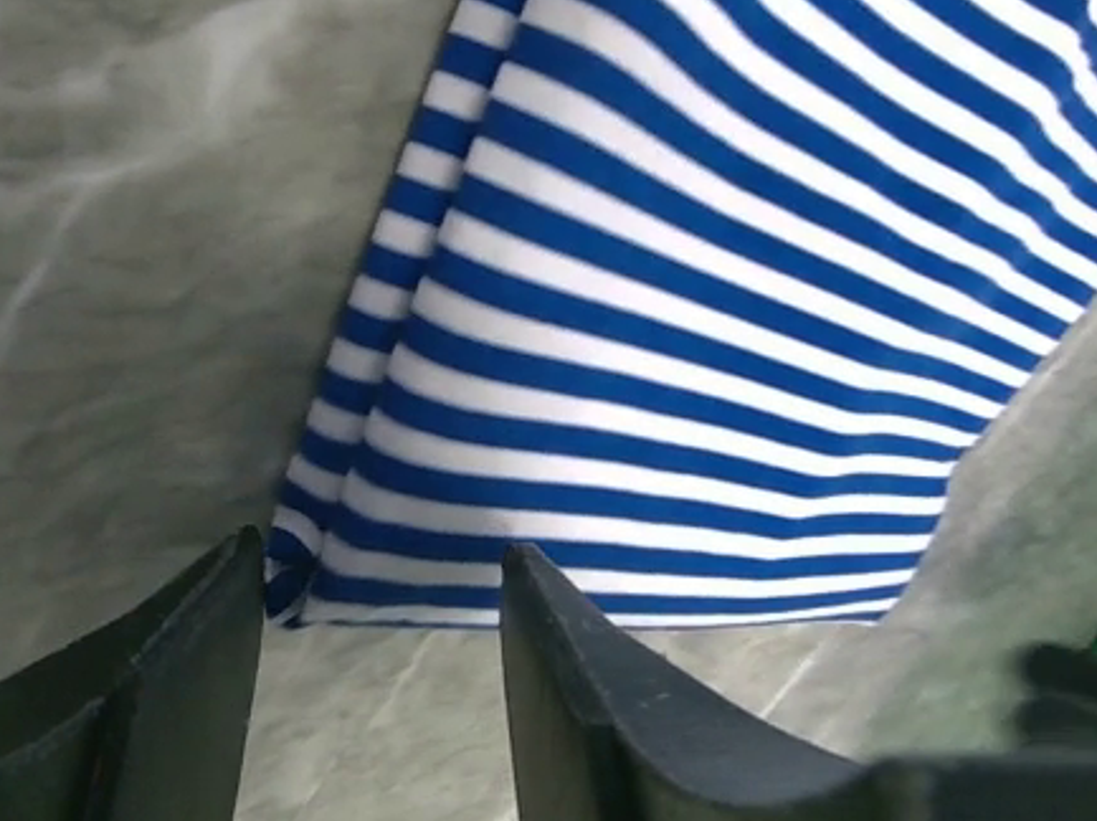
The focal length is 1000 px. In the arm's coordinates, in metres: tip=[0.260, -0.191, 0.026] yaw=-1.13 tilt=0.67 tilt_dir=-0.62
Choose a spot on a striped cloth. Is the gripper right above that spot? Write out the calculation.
Striped cloth: pixel (804, 117)
Going straight down, the gripper lands at: (367, 547)
Error right in the image ≈ 0.081 m
Error up in the image ≈ 0.054 m
Image right, in the arm's axes = (cos(yaw), sin(yaw)) = (cos(-1.13), sin(-1.13)) = (0.427, -0.904)
Image up, in the arm's axes = (-sin(yaw), cos(yaw)) = (0.904, 0.427)
Move = error right * image right + error up * image up = 0.081 * (0.427, -0.904) + 0.054 * (0.904, 0.427) = (0.083, -0.050) m
Goal = tip + move = (0.260, -0.191) + (0.083, -0.050) = (0.343, -0.241) m
Distance to move = sqrt(0.083^2 + (-0.050)^2) = 0.097 m
Lined up (within 0.02 m)? 0.097 >= 0.02, so no
